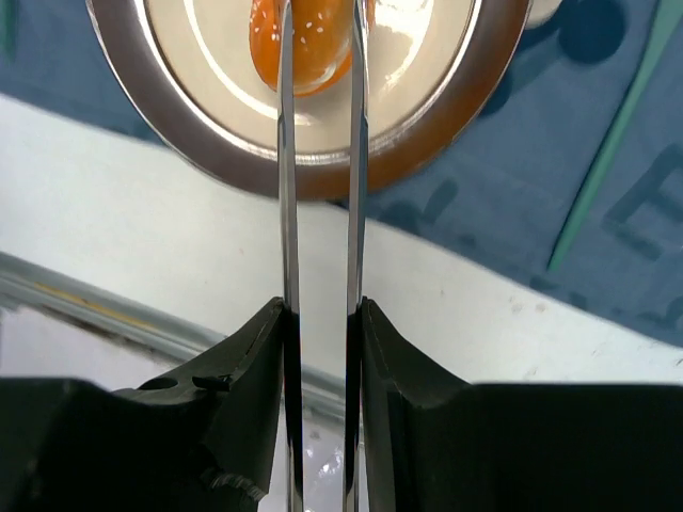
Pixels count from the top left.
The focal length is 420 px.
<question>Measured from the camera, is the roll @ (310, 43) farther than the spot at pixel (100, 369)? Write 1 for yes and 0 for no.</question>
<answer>0</answer>
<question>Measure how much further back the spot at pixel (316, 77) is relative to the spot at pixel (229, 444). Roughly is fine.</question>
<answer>109 mm</answer>
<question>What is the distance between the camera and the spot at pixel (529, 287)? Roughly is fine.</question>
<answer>270 mm</answer>
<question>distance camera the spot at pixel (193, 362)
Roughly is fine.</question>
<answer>90 mm</answer>
